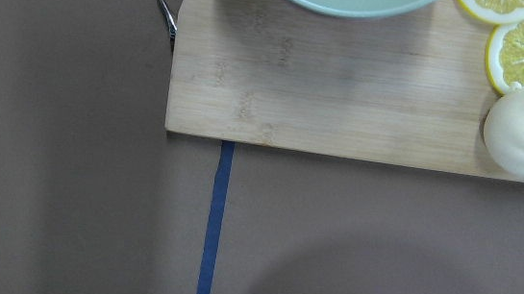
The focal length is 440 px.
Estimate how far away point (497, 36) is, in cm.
28.0
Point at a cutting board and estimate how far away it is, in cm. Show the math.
Pixel: (272, 72)
Edge pixels: (183, 0), (484, 42)
Apparent size = √((484 - 183)² + (42 - 0)²) = 304 px
True size ≈ 19.5 cm
Depth = focal length × true size / apparent size = 440 × 19.5 / 304 = 28.2 cm
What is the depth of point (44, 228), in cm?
32.0
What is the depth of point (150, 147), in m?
0.312
